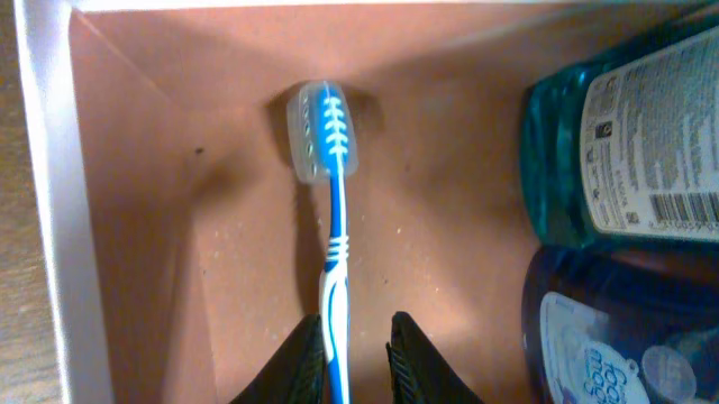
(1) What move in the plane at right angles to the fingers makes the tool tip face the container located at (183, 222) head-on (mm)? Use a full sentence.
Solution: To center the container located at (183, 222) on the tool axis, the gripper moves 67 millimeters to the left and 4 millimeters up.
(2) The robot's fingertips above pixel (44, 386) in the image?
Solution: Yes.
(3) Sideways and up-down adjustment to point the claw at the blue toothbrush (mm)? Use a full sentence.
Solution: Along its own axes, the gripper should go toward the blue toothbrush by 13 millimeters to the left and 33 millimeters up.
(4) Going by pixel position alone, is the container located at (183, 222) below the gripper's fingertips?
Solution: No.
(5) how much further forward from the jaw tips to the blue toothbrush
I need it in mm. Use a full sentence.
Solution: Ignoring sideways offset, the blue toothbrush is ahead of the fingertips along the tool axis by 60 millimeters.
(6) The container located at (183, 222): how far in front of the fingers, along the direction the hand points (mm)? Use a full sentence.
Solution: Measured along the approach axis, the fingertips are short of the container located at (183, 222) by 50 millimeters.
